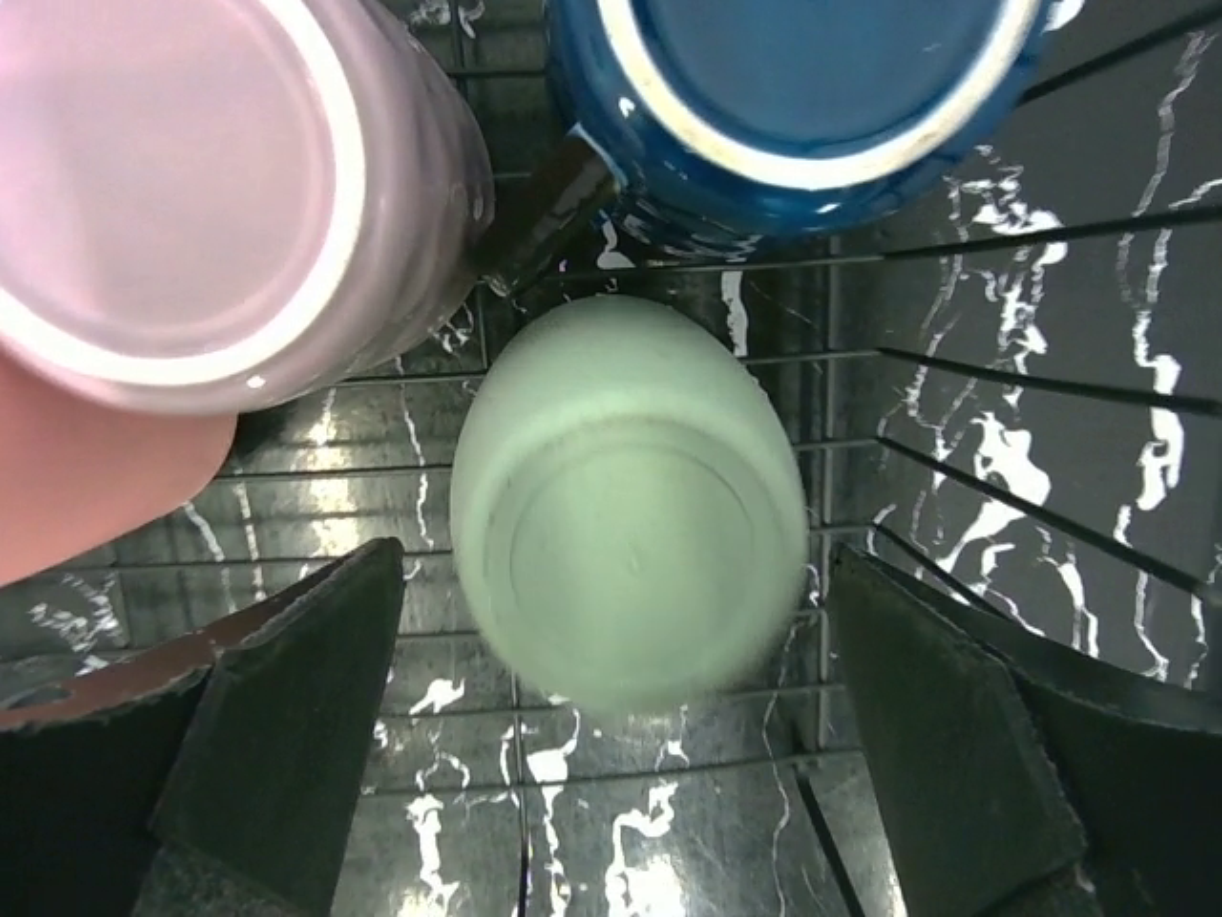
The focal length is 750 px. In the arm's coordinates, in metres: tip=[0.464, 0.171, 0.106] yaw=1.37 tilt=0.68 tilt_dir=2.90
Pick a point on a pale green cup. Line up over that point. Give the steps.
Pale green cup: pixel (631, 507)
Going straight down, the gripper lands at: (609, 564)
Offset right in the picture ≈ 0.003 m
Offset up in the picture ≈ 0.020 m
Picture right, in the arm's axes = (cos(yaw), sin(yaw)) = (cos(1.37), sin(1.37)) = (0.199, 0.980)
Picture up, in the arm's axes = (-sin(yaw), cos(yaw)) = (-0.980, 0.199)
Move = offset right × picture right + offset up × picture up = 0.003 × (0.199, 0.980) + 0.020 × (-0.980, 0.199) = (-0.019, 0.007) m
Target = tip + move = (0.464, 0.171) + (-0.019, 0.007) = (0.445, 0.178) m
Distance to move = √((-0.019)² + 0.007²) = 0.02025 m
Lined up already (within 0.02 m)? 0.02025 ≥ 0.02, so no
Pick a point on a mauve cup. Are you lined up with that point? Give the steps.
Mauve cup: pixel (249, 182)
Going straight down, the gripper lands at: (609, 564)
Offset right in the picture ≈ -0.055 m
Offset up in the picture ≈ 0.069 m
Picture right, in the arm's axes = (cos(yaw), sin(yaw)) = (cos(1.37), sin(1.37)) = (0.199, 0.980)
Picture up, in the arm's axes = (-sin(yaw), cos(yaw)) = (-0.980, 0.199)
Move = offset right × picture right + offset up × picture up = -0.055 × (0.199, 0.980) + 0.069 × (-0.980, 0.199) = (-0.079, -0.040) m
Target = tip + move = (0.464, 0.171) + (-0.079, -0.040) = (0.385, 0.131) m
Distance to move = √((-0.079)² + (-0.040)²) = 0.089 m
Lined up (within 0.02 m)? 0.089 ≥ 0.02, so no
